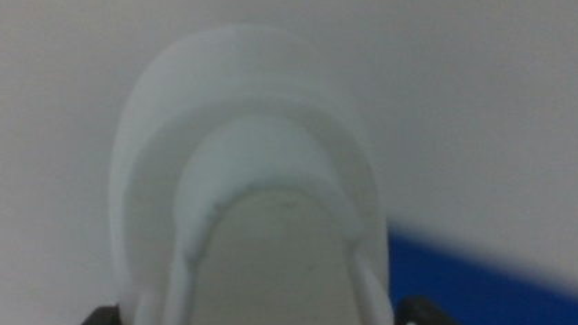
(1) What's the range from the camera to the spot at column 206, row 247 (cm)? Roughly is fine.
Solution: 14 centimetres
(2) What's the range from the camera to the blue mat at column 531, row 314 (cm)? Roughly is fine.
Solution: 21 centimetres
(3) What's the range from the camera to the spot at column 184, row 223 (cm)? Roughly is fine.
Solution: 15 centimetres
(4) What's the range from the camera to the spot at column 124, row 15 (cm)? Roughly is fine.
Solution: 17 centimetres
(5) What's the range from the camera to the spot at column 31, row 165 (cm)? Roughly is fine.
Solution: 18 centimetres
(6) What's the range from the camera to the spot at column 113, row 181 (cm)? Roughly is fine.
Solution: 18 centimetres
